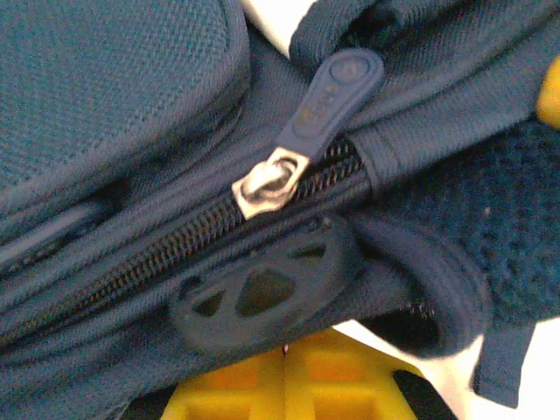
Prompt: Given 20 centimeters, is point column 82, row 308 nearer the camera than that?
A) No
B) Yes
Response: B) Yes

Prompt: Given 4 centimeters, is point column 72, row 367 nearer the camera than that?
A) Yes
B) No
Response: B) No

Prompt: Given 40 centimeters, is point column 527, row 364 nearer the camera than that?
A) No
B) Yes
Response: B) Yes

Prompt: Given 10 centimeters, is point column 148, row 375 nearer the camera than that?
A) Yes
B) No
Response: A) Yes

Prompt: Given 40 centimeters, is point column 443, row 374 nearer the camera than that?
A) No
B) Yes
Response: B) Yes

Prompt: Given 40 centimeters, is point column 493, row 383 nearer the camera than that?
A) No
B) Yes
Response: B) Yes

